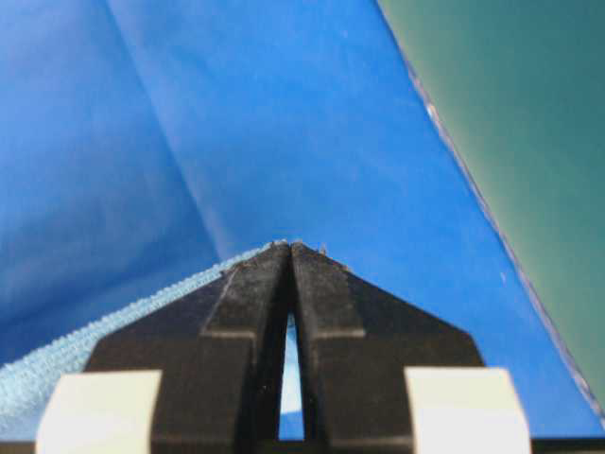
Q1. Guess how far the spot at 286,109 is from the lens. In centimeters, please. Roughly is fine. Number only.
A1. 35

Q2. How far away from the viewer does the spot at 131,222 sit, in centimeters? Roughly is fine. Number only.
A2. 33

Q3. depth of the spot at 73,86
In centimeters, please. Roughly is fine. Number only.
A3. 34

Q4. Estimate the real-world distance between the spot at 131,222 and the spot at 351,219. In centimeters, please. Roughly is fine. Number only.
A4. 12

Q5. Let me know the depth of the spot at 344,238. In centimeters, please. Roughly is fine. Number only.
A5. 34

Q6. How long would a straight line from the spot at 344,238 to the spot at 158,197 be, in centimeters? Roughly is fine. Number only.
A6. 10

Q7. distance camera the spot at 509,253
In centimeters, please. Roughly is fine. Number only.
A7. 33

